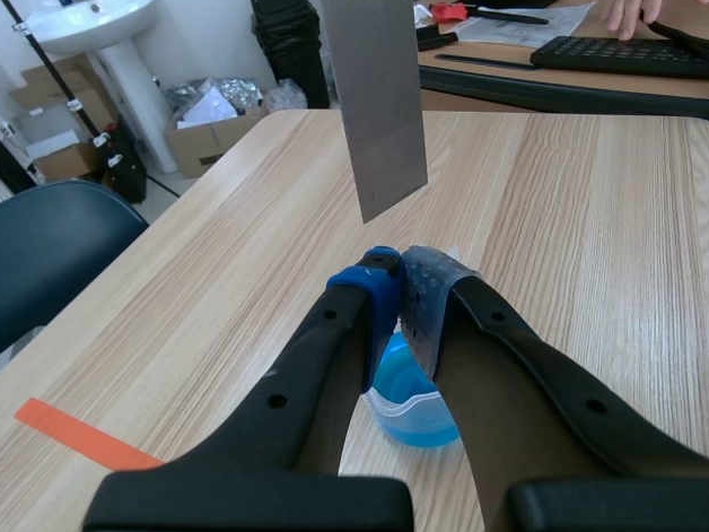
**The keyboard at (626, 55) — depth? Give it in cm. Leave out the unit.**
54.2

